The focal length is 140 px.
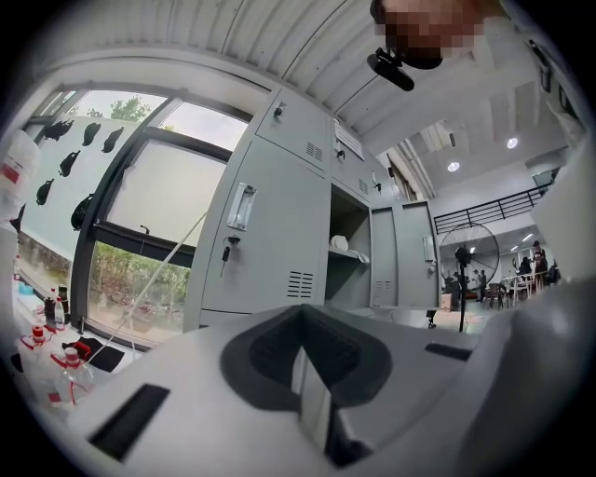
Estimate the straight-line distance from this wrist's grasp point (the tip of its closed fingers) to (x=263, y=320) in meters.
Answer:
0.044

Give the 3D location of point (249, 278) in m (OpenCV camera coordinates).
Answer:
(-0.098, 0.082, 0.263)

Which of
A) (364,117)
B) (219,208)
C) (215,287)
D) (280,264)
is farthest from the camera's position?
(364,117)

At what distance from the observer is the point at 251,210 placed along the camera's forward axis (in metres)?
0.294

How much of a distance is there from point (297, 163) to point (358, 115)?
173.2 cm

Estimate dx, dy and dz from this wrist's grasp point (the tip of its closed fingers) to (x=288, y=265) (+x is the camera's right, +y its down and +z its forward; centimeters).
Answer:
(-3.2, 1.4, 20.5)

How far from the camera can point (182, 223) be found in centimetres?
76.6

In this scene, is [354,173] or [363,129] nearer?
[354,173]

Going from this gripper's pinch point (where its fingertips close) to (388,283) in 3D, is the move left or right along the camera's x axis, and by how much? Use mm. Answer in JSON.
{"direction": "right", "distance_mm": 326}

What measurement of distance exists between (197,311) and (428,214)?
0.750 meters

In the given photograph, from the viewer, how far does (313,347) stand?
3.42 inches

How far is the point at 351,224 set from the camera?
26.05 inches

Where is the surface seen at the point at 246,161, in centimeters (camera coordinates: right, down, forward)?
(-12.8, -18.3, 30.7)

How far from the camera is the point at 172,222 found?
0.728 meters

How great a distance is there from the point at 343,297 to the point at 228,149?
4.473 feet

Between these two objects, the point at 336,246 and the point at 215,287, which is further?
the point at 336,246

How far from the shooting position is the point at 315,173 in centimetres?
43.0

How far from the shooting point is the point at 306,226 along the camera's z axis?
367 mm

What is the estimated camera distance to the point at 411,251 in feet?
1.438

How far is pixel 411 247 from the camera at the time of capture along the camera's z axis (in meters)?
0.442

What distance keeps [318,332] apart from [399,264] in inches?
20.14

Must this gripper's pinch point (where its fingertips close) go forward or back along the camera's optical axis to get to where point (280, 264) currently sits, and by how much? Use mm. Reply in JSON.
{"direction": "forward", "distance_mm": 197}

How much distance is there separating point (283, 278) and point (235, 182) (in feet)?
0.784

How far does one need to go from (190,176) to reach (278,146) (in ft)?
2.883

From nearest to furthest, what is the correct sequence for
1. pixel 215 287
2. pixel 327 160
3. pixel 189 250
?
pixel 215 287 → pixel 327 160 → pixel 189 250

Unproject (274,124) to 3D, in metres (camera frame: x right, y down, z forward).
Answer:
(-0.080, -0.365, 0.381)

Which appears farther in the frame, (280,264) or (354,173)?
(354,173)
